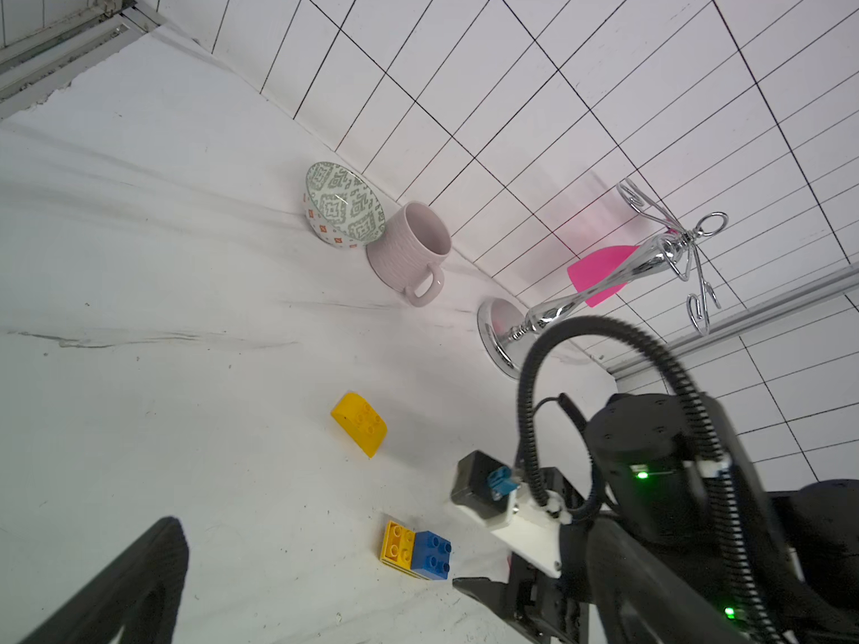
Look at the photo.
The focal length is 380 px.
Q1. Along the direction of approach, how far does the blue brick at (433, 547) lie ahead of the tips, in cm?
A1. approx. 17.1 cm

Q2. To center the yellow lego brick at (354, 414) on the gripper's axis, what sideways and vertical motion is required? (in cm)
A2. left: 3.6 cm; down: 17.2 cm

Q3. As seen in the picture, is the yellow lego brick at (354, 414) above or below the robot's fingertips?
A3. above

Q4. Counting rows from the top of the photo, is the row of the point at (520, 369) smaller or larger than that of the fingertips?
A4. smaller

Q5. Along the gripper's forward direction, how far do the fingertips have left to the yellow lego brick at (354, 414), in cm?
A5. approx. 25.3 cm

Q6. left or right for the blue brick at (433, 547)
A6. right

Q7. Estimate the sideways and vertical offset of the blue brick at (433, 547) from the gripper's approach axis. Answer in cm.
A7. right: 4.2 cm; down: 25.6 cm

